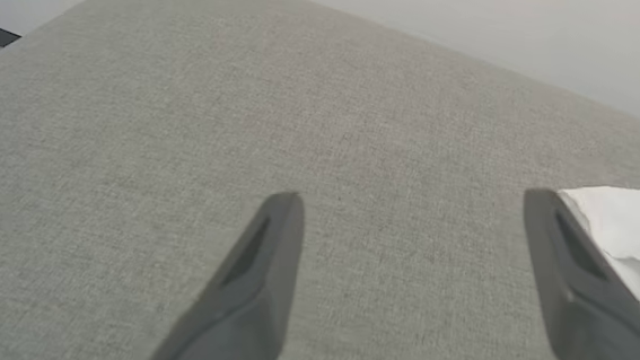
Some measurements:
Input: What depth does the camera see pixel (379, 106) at? A rough figure will do. Say it as you would aloud.
Output: thirty-four centimetres
Input: Please tell me the depth of pixel (215, 52) as seen from the camera. A rough figure will do. Say it as you would aloud.
Output: thirty-seven centimetres
Input: From pixel (130, 337), how far is pixel (215, 52)? A rough figure will do. Say it as you would aloud.
Output: twenty centimetres
Input: Which one's further back, pixel (628, 20) or pixel (164, 137)?
Output: pixel (628, 20)
Input: Am I right that pixel (130, 337) is closer to the camera than pixel (549, 102), or not?
Output: yes
Input: Estimate how far pixel (628, 20) lies from pixel (283, 165) in the physical scene. A rough figure will do. Say it as you would aloud.
Output: fifty centimetres
Input: the depth at pixel (283, 165)? A rough figure will do. Say it as you would aloud.
Output: twenty-nine centimetres
